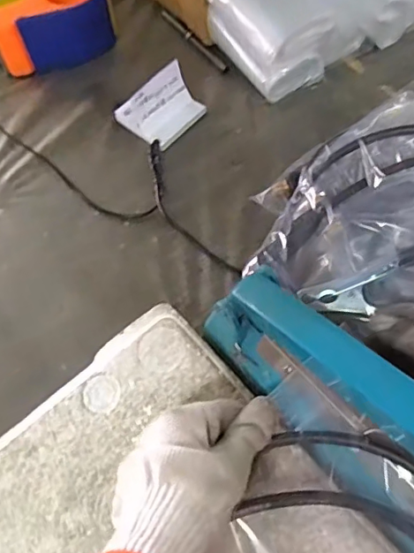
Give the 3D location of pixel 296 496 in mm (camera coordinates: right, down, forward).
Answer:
(59, 147, 347)

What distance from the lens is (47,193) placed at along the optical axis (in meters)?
0.588

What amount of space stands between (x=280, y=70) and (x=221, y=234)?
0.648ft

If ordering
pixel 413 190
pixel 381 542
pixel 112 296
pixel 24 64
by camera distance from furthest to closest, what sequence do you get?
1. pixel 24 64
2. pixel 112 296
3. pixel 413 190
4. pixel 381 542

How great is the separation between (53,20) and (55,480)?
20.23 inches

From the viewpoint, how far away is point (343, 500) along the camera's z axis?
34.6 cm

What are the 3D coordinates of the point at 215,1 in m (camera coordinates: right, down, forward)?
(0.010, -0.304, 0.588)

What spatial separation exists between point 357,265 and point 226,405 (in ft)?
0.617

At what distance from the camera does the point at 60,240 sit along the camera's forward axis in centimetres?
55.8

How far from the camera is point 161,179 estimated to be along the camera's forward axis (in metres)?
0.574

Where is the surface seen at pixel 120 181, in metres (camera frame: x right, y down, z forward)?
(-0.095, -0.104, 0.584)

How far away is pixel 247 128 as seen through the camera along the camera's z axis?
0.603 meters

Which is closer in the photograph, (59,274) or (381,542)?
(381,542)

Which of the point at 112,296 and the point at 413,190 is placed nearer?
the point at 413,190

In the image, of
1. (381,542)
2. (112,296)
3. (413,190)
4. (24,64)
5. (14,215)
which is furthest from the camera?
(24,64)

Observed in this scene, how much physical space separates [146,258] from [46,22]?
1.045 feet

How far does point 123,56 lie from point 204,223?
0.271 m

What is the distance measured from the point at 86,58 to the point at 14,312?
34.8cm

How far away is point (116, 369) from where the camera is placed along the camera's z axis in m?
0.424

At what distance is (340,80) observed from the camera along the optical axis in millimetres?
621

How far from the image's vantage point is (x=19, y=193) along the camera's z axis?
59.1 centimetres

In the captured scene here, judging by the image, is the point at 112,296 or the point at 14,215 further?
the point at 14,215

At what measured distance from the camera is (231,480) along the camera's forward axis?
316 mm
